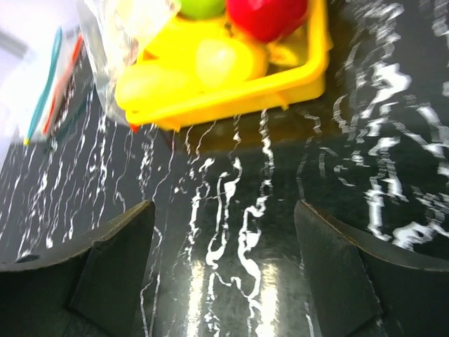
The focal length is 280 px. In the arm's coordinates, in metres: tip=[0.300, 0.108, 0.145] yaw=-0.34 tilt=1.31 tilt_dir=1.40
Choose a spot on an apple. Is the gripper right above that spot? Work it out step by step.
Apple: pixel (267, 20)
Where the gripper would land: (301, 237)
Gap right in the image ≈ 0.022 m, after correcting for the viewing angle (in raw pixels, the point is left of the landing spot)
Gap up in the image ≈ 0.163 m
Image right, in the arm's axes = (cos(yaw), sin(yaw)) = (cos(-0.34), sin(-0.34)) = (0.943, -0.333)
Image up, in the arm's axes = (-sin(yaw), cos(yaw)) = (0.333, 0.943)
Move = gap right · image right + gap up · image up = 0.022 · (0.943, -0.333) + 0.163 · (0.333, 0.943) = (0.075, 0.146) m
Goal = tip + move = (0.300, 0.108) + (0.075, 0.146) = (0.375, 0.254) m
Distance to move = √(0.075² + 0.146²) = 0.164 m
Lined up (within 0.02 m)? 0.164 ≥ 0.02, so no
